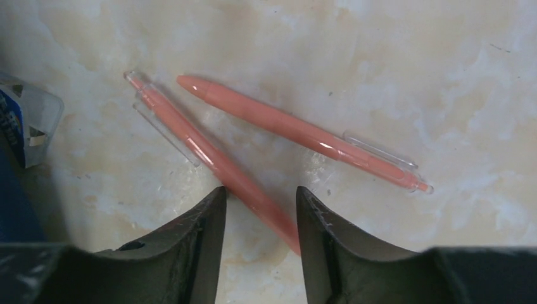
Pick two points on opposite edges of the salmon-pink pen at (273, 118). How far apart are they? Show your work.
Real size ≈ 14.6 cm
Opposite edges: (176, 78), (421, 179)
Apparent size = √((421 - 176)² + (179 - 78)²) = 265 px
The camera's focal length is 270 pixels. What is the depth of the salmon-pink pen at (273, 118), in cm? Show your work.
Distance = focal length · real size / apparent size = 270 · 14.6 / 265 = 14.9 cm
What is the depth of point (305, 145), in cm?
14.9
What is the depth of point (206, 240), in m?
0.097
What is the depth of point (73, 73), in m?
0.137
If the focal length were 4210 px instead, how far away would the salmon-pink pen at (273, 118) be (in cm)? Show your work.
Distance = focal length · real size / apparent size = 4210 · 14.6 / 265 = 231.9 cm
